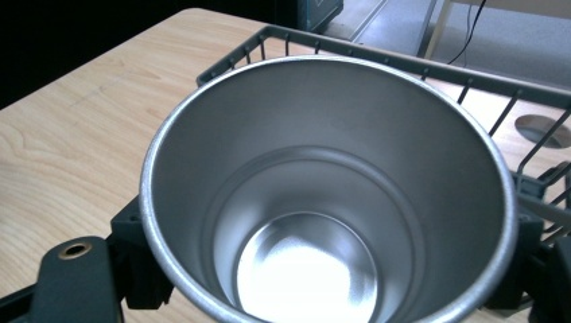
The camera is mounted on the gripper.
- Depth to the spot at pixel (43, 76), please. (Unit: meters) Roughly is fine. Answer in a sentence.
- The spot at pixel (43, 76) appears at a camera distance of 0.78m.
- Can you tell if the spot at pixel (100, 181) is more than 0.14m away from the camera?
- yep
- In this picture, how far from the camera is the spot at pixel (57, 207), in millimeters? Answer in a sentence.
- The z-distance from the camera to the spot at pixel (57, 207) is 256mm.
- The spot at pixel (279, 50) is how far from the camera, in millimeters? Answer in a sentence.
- The distance from the camera to the spot at pixel (279, 50) is 418mm.
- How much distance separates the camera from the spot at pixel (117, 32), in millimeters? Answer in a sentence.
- The range from the camera to the spot at pixel (117, 32) is 933mm.
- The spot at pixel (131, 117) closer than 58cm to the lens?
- yep
